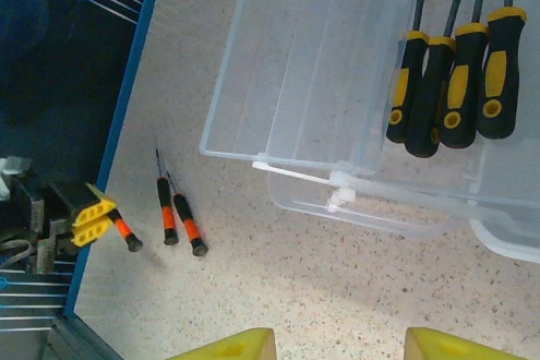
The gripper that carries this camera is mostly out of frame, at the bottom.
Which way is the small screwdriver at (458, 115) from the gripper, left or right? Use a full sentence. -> With respect to the fingers, the small screwdriver at (458, 115) is located on the right.
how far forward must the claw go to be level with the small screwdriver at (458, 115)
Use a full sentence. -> The approach depth from the fingertips to the small screwdriver at (458, 115) is about 4.9 in.
